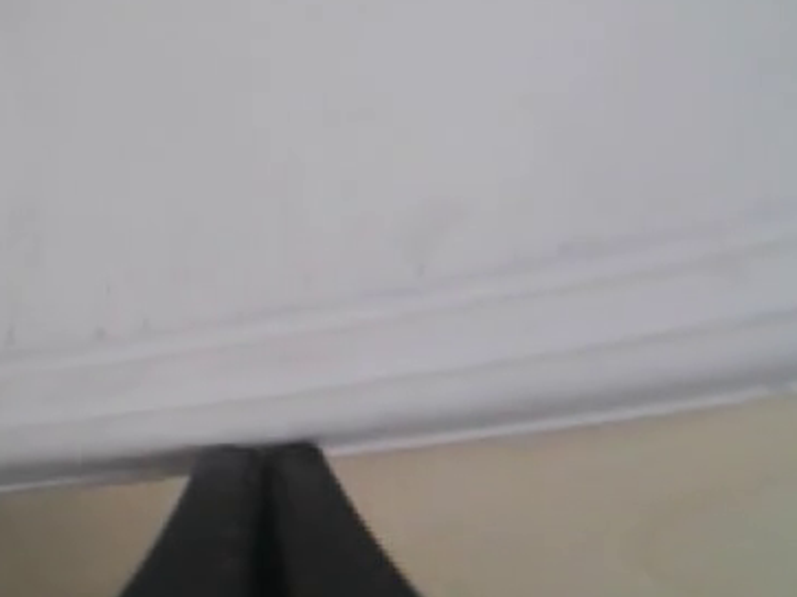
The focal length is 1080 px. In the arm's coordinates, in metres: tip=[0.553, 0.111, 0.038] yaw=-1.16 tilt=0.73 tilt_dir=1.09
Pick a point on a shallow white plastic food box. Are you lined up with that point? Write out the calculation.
Shallow white plastic food box: pixel (319, 69)
Where the gripper would land, going straight down: (467, 501)
Error right in the image ≈ 0.001 m
Error up in the image ≈ 0.057 m
Image right, in the arm's axes = (cos(yaw), sin(yaw)) = (cos(-1.16), sin(-1.16)) = (0.399, -0.917)
Image up, in the arm's axes = (-sin(yaw), cos(yaw)) = (0.917, 0.399)
Move = error right × image right + error up × image up = 0.001 × (0.399, -0.917) + 0.057 × (0.917, 0.399) = (0.053, 0.022) m
New position = tip + move = (0.553, 0.111) + (0.053, 0.022) = (0.606, 0.133) m
Distance to move = √(0.053² + 0.022²) = 0.057 m
Lined up (within 0.02 m)? 0.057 ≥ 0.02, so no
